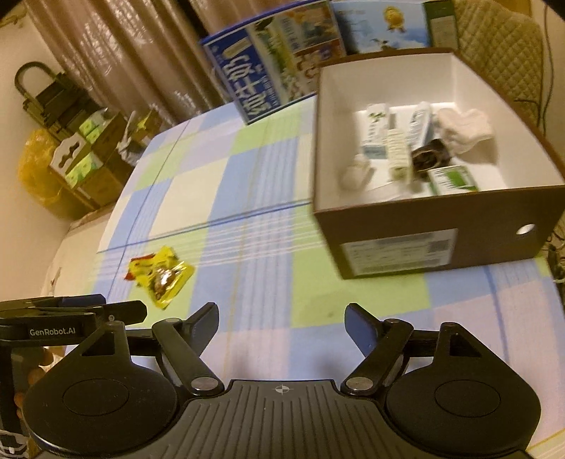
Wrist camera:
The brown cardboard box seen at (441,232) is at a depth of 0.191 m.
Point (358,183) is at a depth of 0.335 m.
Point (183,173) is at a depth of 0.543 m.
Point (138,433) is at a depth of 0.037 m.
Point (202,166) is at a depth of 0.528 m.
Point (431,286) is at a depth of 0.241 m.
